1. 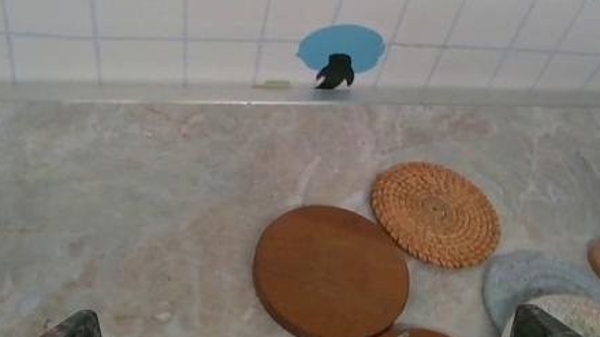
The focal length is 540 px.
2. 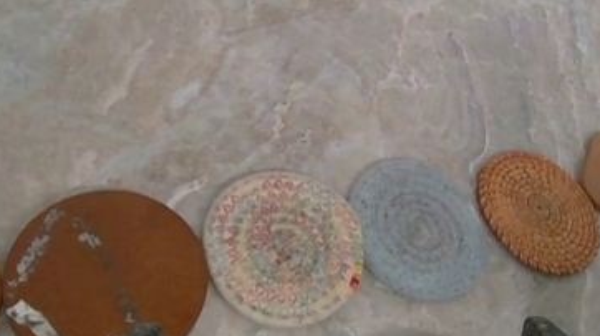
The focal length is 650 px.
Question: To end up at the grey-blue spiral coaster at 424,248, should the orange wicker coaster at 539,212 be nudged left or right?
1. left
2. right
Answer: 1. left

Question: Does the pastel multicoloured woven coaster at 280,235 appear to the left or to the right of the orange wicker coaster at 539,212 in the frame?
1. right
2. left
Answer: 2. left

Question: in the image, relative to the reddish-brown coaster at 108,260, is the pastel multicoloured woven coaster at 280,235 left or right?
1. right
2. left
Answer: 1. right

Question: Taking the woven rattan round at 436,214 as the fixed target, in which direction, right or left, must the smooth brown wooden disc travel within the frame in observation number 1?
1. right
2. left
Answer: 1. right

